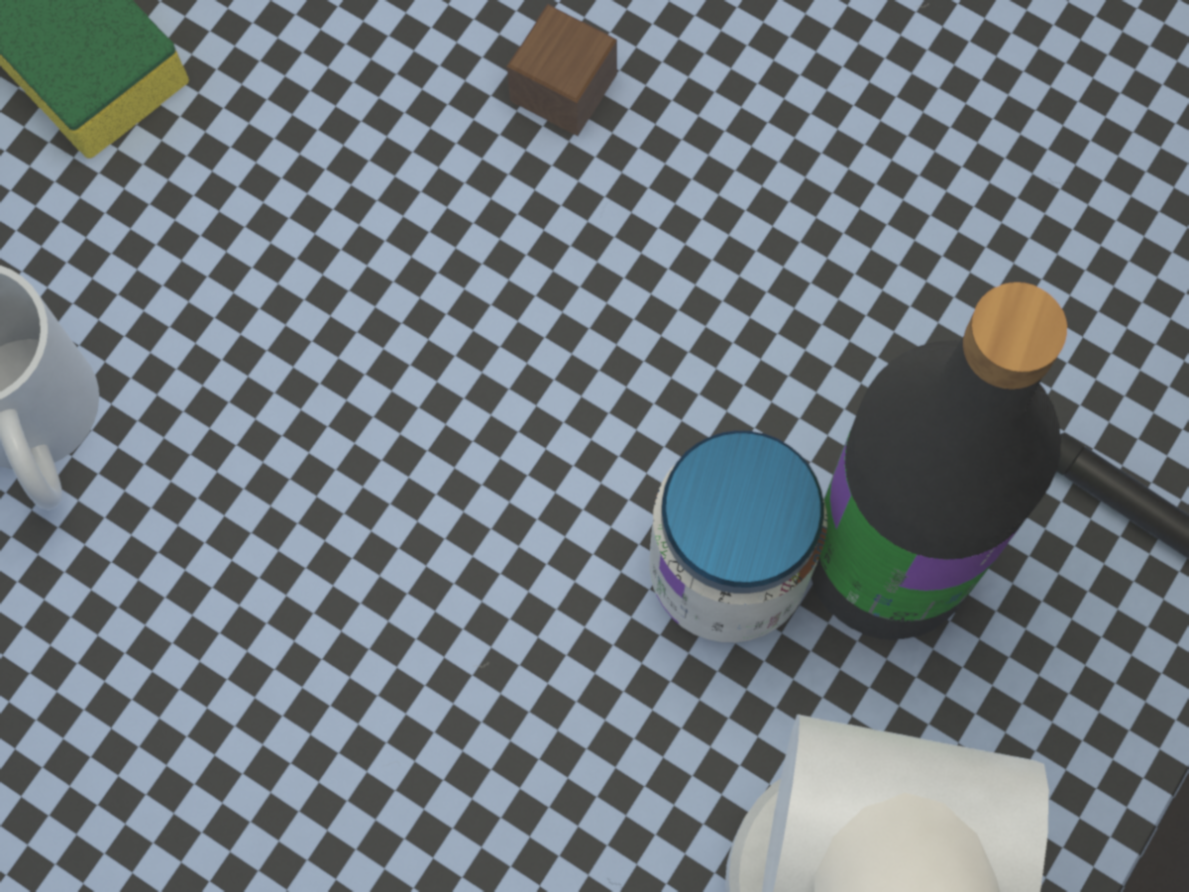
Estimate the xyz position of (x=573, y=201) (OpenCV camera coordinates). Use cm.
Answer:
(-1.0, -11.9, 97.5)

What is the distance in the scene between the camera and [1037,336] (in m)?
0.632

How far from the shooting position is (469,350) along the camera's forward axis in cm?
95.2

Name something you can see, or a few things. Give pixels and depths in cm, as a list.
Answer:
- block (562, 69): 95.3 cm
- bottle (942, 468): 70.7 cm

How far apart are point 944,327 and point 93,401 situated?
40.3 centimetres

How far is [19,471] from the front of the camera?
85.8 cm

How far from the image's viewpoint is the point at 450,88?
3.258 feet

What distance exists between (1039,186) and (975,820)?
397 mm

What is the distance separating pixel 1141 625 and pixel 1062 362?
0.130 m

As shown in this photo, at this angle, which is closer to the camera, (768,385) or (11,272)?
(11,272)

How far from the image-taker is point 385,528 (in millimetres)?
926

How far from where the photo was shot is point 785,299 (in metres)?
0.959

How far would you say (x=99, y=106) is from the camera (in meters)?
0.950

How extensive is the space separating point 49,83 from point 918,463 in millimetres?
479

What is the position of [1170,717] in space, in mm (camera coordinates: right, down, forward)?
(258, 121, 899)

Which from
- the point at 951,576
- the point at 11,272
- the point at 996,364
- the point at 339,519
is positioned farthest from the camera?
the point at 339,519

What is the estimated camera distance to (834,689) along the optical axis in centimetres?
90.3

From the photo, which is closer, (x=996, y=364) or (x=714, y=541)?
(x=996, y=364)
